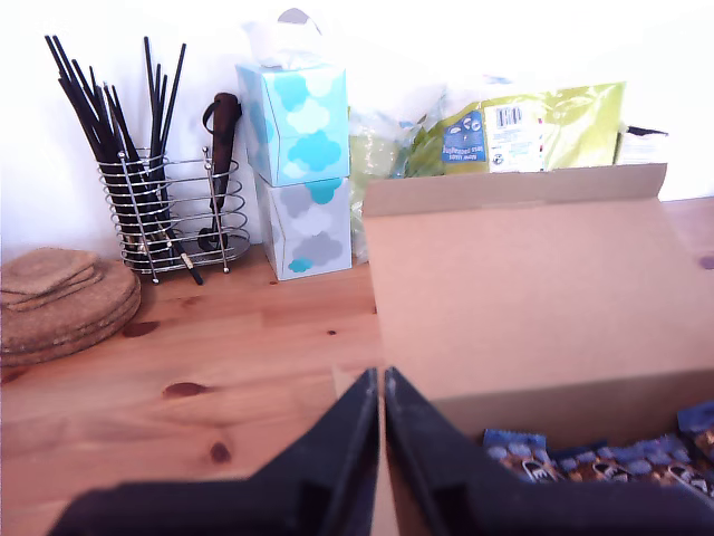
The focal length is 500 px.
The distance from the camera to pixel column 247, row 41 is 57.8 centimetres.
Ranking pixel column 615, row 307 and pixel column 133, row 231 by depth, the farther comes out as pixel column 133, row 231.
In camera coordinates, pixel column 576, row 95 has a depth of 60.7 centimetres.
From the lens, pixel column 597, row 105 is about 61.2 centimetres away.
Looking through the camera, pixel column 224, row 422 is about 40.1 centimetres away.
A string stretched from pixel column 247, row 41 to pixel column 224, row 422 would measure 42.2 centimetres.
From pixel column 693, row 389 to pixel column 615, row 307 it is 7.2 centimetres.
